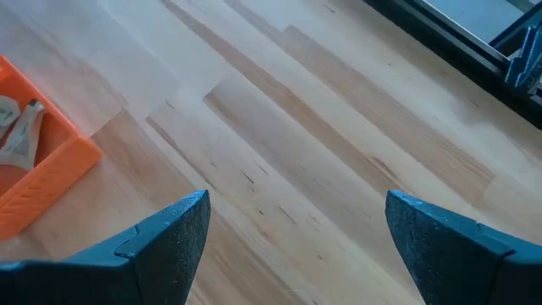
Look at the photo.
So is the packet near x=18, y=152 left of the fingers, or right of them?

left

Would the hand remain short of the packet near x=18, y=152 following a 7 centimetres forward move along its axis? Write 1 for yes and 0 for no.

1

Is the small square orange plastic bin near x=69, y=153 still farther away than 5.4 centimetres along the line the tool tip is pointing? Write 1 for yes and 0 for no.

1

I'm aiming for the small square orange plastic bin: left or right from here?

left

